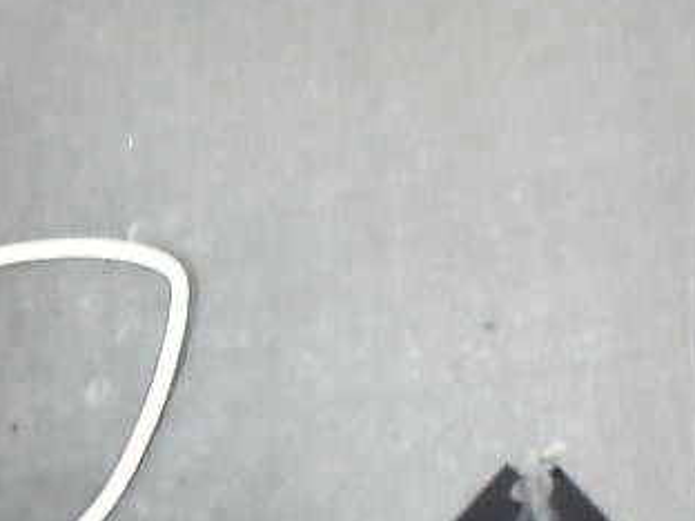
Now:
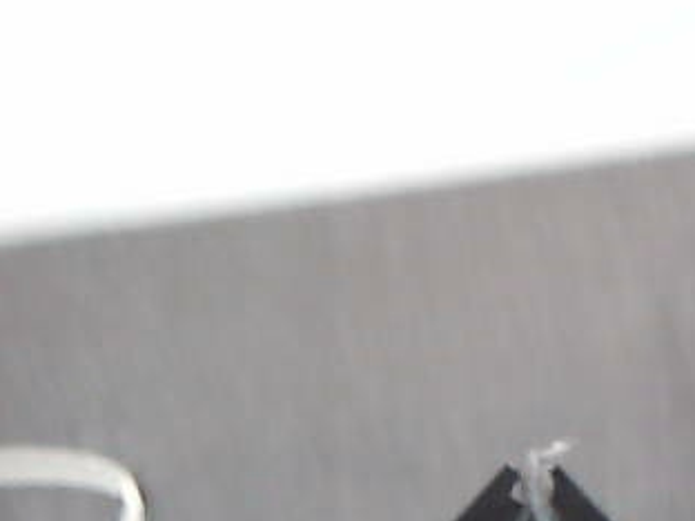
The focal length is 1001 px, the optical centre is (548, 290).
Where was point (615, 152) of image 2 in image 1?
out of view
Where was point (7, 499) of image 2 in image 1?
[54, 281]
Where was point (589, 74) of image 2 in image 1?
out of view
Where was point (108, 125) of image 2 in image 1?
out of view
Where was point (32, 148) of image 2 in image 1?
out of view
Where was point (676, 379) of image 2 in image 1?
out of view
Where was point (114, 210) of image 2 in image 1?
out of view
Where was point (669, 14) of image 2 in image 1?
out of view
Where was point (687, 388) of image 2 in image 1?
out of view
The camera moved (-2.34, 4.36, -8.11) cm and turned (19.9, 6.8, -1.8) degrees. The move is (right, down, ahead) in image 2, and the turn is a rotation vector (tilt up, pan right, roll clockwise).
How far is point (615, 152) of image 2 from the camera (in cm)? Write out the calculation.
Match in image 1: out of view, so can't triangulate
Depth by eye ≈ 72.2 cm
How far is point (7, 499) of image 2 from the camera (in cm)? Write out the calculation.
Match in image 1: (54, 281)
Lens distortion: small
Corrected for the turn = (54, 281) rotated by (-19.9, -6.8, 1.8) degrees = (-146, 635)
Parallax in x = -146 − 7 = -153 px
Pixels from centre = -146 − 548 = -694 px
Depth = (focal length × move right − pixels from centre × move ahead) / parallax = (1001 × (-2.34) − (-694) × (-8.11)) / (-153) = (-2342.34 − 5628.34) / (-153) = -7970.68 / (-153) = 52.1 cm
